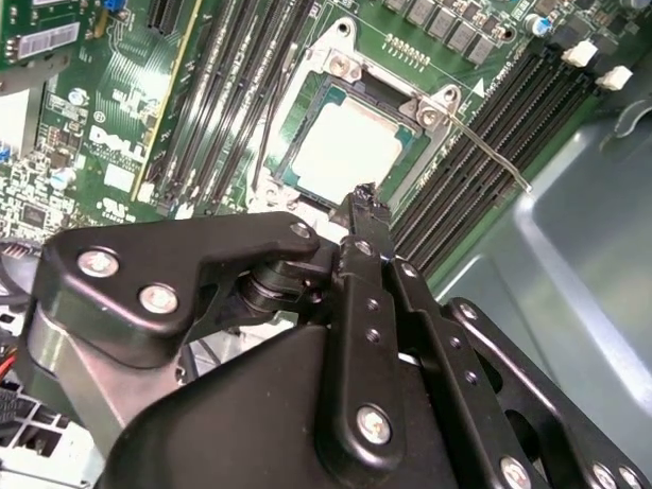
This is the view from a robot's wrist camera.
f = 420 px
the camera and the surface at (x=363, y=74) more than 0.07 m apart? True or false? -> true
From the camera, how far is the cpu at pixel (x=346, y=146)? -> 0.196 m
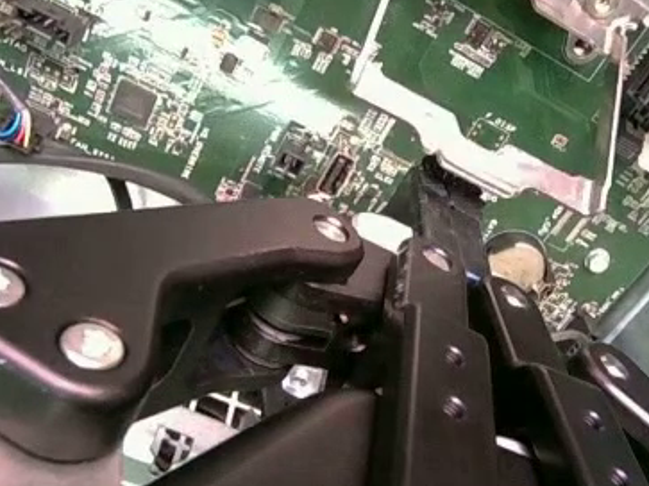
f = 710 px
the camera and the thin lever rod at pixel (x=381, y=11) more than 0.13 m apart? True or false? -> true
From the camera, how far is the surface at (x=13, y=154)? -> 0.202 m
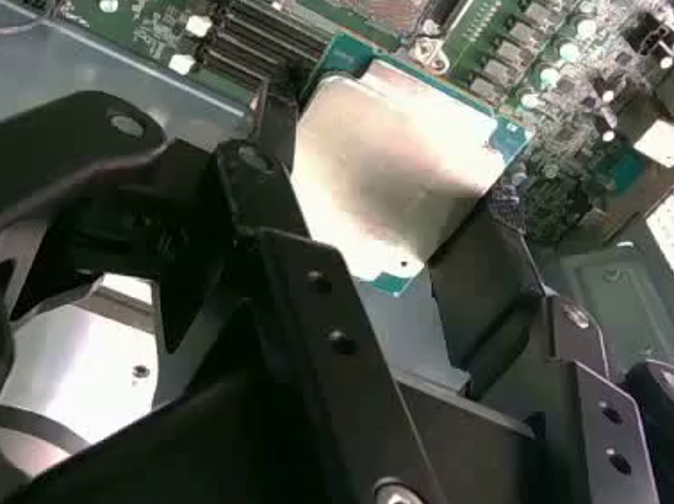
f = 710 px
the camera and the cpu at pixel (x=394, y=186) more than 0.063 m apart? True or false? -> true
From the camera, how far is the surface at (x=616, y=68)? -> 0.324 m
